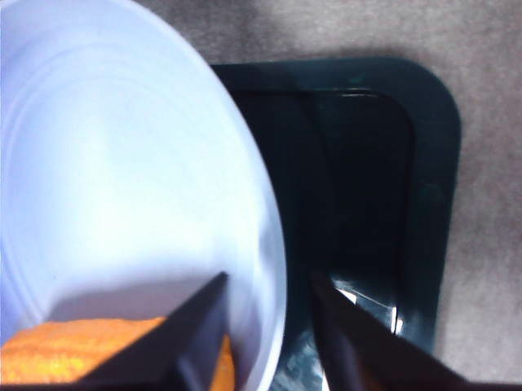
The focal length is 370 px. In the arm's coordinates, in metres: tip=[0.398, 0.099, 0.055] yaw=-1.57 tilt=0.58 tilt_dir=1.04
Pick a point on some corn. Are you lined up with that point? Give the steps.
Corn: pixel (82, 355)
Spot straight below the gripper: (270, 282)
Gap right in the image ≈ -0.062 m
Gap up in the image ≈ -0.031 m
Image right, in the arm's axes = (cos(yaw), sin(yaw)) = (cos(-1.57), sin(-1.57)) = (0.001, -1.000)
Image up, in the arm's axes = (-sin(yaw), cos(yaw)) = (1.000, 0.001)
Move = gap right × image right + gap up × image up = -0.062 × (0.001, -1.000) + (-0.031) × (1.000, 0.001) = (-0.031, 0.062) m
Goal = tip + move = (0.398, 0.099) + (-0.031, 0.062) = (0.367, 0.161) m
Distance to move = √((-0.031)² + 0.062²) = 0.069 m
Lined up (within 0.02 m)? 0.069 ≥ 0.02, so no
